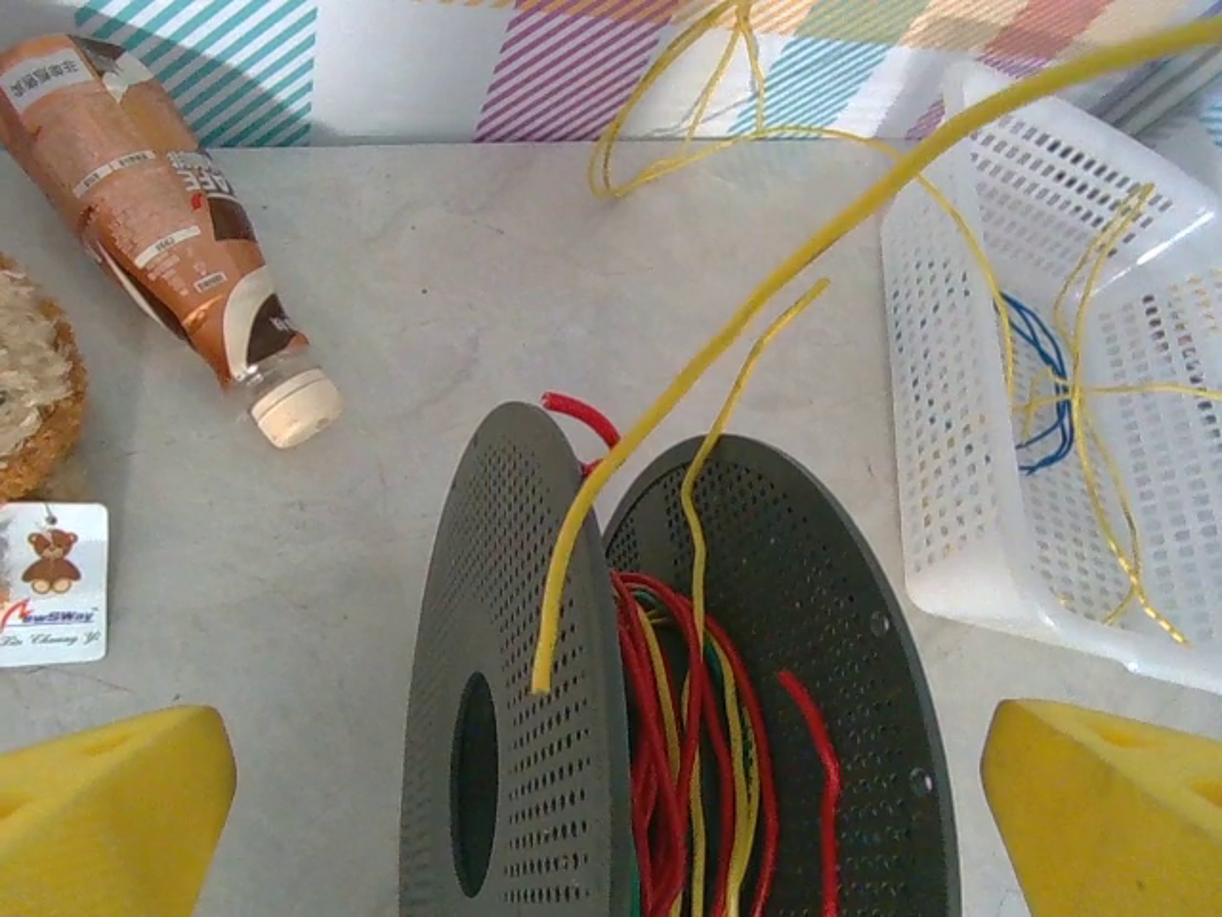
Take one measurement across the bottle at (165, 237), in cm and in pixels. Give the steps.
Physical span: about 5.5 cm
Opposite edges: (114, 278), (232, 186)
Span in pixels = sqrt((232 - 114)^2 + (278 - 186)^2) = 150 px
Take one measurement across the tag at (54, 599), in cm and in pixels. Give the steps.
Physical span: about 5.4 cm
Opposite edges: (54, 503), (54, 663)
Span in pixels = 663 - 503 = 160 px
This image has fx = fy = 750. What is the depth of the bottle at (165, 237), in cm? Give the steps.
Distance from the camera = focal length * physical span / span in pixels = 750 * 5.5 / 150 = 27.5 cm
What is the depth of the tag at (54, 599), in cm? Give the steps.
Distance from the camera = focal length * physical span / span in pixels = 750 * 5.4 / 160 = 25.3 cm
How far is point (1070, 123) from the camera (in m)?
0.464
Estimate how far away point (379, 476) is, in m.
0.319
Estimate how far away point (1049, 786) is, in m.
0.081
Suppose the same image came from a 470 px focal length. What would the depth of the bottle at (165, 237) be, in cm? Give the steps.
Distance from the camera = focal length * physical span / span in pixels = 470 * 5.5 / 150 = 17.2 cm
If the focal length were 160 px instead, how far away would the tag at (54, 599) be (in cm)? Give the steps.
Distance from the camera = focal length * physical span / span in pixels = 160 * 5.4 / 160 = 5.4 cm
